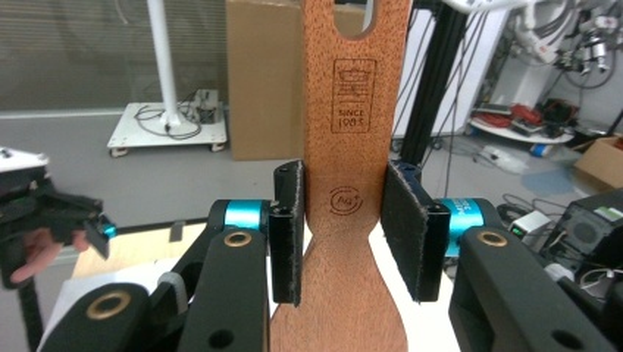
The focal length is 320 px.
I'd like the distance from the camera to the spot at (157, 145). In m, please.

about 1.997 m

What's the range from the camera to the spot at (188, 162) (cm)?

about 189.2 cm

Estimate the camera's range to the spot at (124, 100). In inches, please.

about 92.4 in

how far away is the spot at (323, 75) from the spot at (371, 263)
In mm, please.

about 64 mm

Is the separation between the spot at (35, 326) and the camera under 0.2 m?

no

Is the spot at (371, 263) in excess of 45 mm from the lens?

yes

